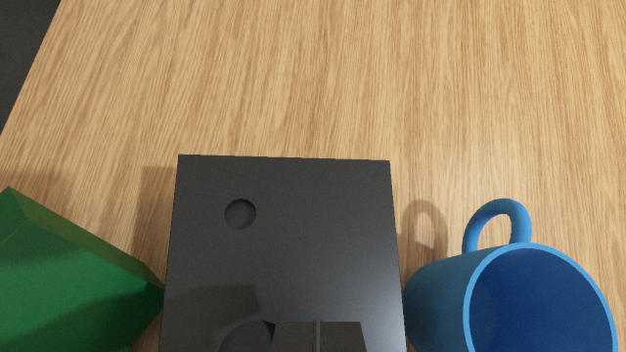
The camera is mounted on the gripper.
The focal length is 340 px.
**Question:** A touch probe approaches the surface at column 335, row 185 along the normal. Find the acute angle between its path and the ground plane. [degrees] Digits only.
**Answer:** 90

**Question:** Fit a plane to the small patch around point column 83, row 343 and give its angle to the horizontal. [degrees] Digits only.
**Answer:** 54

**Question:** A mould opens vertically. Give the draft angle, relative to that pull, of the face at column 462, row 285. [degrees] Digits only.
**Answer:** 0

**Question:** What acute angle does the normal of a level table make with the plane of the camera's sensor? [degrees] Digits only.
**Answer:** 71

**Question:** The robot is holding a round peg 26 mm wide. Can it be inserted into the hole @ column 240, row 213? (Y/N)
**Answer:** N.

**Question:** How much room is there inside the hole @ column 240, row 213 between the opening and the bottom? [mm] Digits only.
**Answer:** 8

